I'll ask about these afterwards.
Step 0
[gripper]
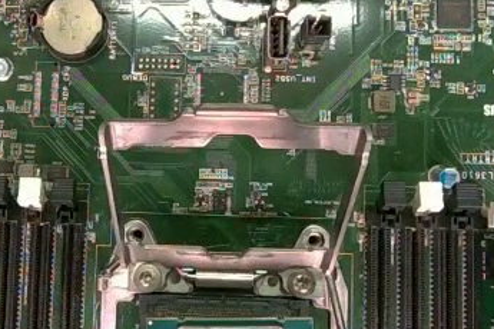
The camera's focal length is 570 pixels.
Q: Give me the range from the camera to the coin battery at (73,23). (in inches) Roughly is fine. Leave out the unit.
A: 7
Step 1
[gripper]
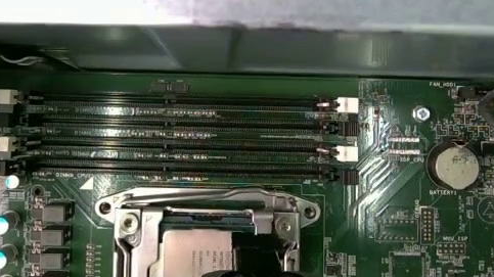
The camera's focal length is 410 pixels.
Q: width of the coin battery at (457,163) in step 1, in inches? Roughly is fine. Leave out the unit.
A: 1
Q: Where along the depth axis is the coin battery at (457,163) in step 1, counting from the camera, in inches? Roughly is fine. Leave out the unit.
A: 7
